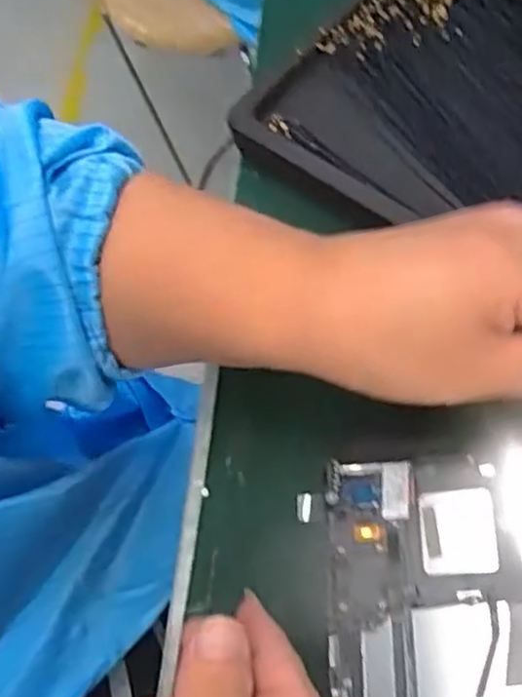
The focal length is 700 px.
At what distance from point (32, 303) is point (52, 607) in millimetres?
125

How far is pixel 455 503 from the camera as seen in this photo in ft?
0.866

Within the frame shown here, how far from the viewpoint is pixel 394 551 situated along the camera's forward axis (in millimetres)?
261

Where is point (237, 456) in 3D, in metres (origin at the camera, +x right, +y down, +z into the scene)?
(-0.009, 0.049, 0.314)

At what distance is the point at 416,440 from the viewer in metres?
0.283

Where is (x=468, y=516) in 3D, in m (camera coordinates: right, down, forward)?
(0.081, 0.066, 0.260)

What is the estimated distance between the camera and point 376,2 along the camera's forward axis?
1.292 ft

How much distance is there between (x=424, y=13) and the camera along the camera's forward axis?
385mm

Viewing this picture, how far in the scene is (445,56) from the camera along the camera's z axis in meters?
0.368

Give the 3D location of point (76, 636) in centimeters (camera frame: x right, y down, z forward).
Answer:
(-7.3, 11.8, 29.2)

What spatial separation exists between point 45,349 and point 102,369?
0.083 ft

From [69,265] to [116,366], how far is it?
48 millimetres

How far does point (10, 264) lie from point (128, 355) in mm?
57

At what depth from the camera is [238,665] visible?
21.1 centimetres

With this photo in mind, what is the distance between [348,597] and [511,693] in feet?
0.225

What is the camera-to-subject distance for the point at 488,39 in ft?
1.202

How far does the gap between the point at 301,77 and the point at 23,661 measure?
0.981ft

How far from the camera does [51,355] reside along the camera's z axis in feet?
0.861
